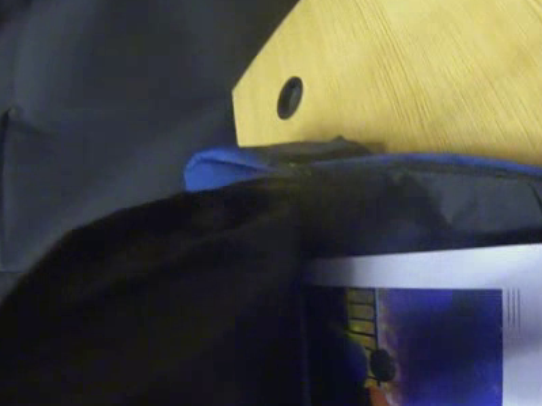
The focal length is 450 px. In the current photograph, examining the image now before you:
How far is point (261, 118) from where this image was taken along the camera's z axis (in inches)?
22.80

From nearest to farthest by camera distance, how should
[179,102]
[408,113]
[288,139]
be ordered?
[408,113] < [288,139] < [179,102]

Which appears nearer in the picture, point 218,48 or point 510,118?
point 510,118

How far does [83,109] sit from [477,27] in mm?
519

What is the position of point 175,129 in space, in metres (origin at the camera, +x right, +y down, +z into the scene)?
(-0.159, -0.133, 0.689)

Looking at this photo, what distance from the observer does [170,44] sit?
1.756 feet

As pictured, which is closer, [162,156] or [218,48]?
[218,48]

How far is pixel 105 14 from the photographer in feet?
1.47

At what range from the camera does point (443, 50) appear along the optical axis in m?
0.30

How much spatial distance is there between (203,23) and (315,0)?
0.14m

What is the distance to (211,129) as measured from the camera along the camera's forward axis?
71.1cm

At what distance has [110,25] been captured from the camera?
46.8 centimetres

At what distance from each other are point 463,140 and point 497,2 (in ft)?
0.41

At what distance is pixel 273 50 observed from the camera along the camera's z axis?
0.57 m

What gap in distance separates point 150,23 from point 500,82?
1.377 feet

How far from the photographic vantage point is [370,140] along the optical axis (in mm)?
375

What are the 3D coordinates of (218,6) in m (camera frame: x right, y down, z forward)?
(-0.085, -0.276, 0.497)
